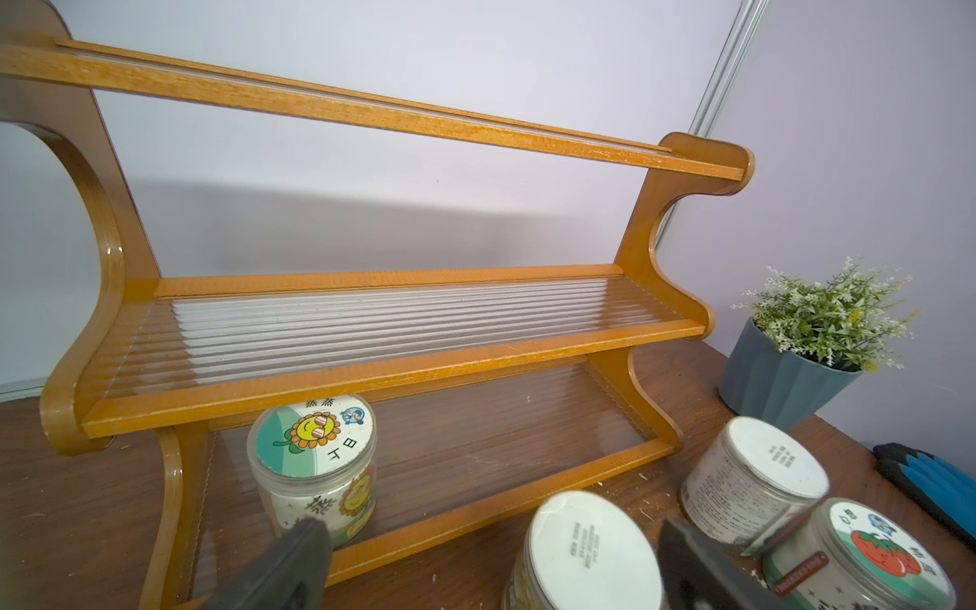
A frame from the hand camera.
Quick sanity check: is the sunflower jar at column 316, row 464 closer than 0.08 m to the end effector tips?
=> Nope.
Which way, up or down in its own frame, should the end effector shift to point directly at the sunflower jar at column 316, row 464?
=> Down.
